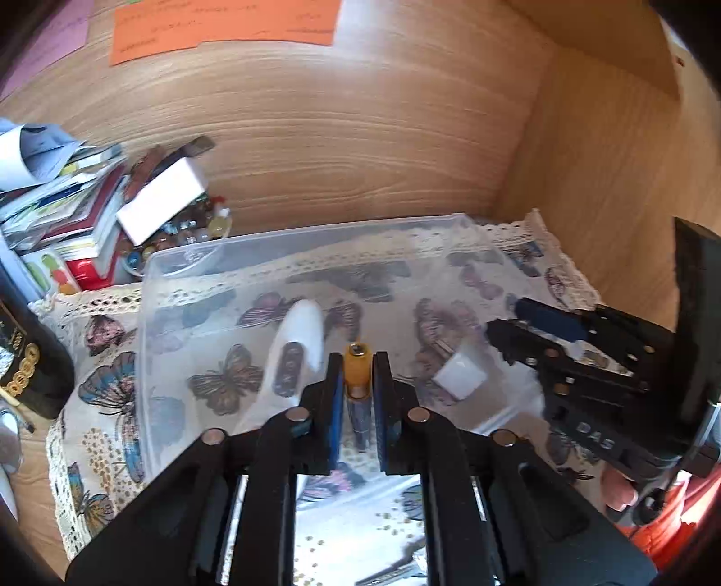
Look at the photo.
what is the distance from camera to the spot at x=273, y=119 minus the distance to the spot at x=536, y=318
Report lengths in millimetres. Tell me briefly.

Depth difference is 54 mm.

what is the distance from camera to the spot at x=509, y=235 minus the distance to the spot at x=195, y=427
Report lengths in millimetres. Tell me briefly.

Depth difference is 217 mm.

what is the distance from camera to the spot at x=134, y=386 minus the distance to the spot at x=147, y=391
Report lengths in millimetres. Tell me briefly.

Depth difference is 50 mm.

Give me the direct distance from the spot at x=195, y=427 to the spot at x=536, y=318. Report lengths in millimetres. Tell me briefly.

Looks like 235 mm.

In this picture, how far from the camera is the spot at x=165, y=425? Report lengths in millimetres. Tell me briefly.

129 mm or so.

